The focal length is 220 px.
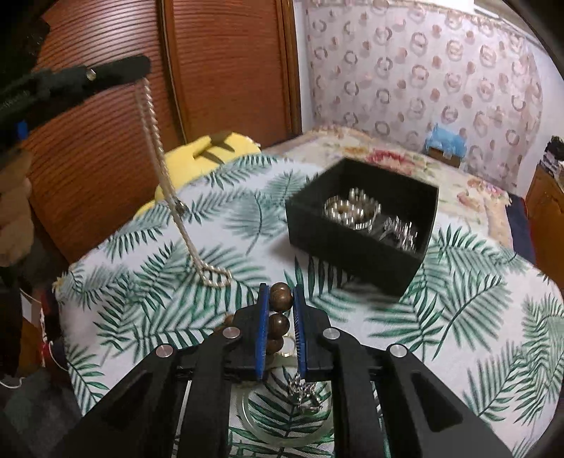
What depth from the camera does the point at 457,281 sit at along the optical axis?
168 millimetres

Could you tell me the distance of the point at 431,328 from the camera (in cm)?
14.2

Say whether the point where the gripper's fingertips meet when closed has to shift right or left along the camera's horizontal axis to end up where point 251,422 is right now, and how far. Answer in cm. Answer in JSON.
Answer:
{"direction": "left", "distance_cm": 2.2}

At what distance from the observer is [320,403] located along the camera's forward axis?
116 mm

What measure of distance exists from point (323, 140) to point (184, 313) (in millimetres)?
1183

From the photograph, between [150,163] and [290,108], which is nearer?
[150,163]

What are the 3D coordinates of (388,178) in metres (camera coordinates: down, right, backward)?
(-0.071, 0.130, -0.231)

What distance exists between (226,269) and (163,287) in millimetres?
74

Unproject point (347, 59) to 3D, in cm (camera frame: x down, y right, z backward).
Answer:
(-162.3, 60.7, -141.1)

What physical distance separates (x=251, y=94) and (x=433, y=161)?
1.073 m

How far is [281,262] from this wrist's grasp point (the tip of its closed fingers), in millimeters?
88

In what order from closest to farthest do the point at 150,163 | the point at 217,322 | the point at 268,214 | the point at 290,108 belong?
the point at 217,322
the point at 268,214
the point at 150,163
the point at 290,108

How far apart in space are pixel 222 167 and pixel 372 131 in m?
1.894

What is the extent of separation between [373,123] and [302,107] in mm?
750

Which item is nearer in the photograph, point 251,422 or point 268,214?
point 251,422

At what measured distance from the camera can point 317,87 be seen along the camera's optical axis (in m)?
1.786

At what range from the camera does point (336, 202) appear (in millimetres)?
249

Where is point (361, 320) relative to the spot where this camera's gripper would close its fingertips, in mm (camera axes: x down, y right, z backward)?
(31, 65, -32)

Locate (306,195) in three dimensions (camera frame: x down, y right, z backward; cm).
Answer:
(-4.2, 2.5, -21.4)

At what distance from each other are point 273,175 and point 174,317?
0.261 m

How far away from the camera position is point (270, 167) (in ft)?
1.226

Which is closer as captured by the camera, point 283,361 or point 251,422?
point 251,422

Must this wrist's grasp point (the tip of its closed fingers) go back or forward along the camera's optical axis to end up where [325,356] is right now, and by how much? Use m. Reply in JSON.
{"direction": "back", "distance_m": 0.060}

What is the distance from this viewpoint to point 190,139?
78.6cm

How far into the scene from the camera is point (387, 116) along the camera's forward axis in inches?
62.03

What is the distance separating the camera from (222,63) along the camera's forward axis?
71.2 cm

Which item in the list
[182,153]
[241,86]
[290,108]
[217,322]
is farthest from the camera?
[290,108]
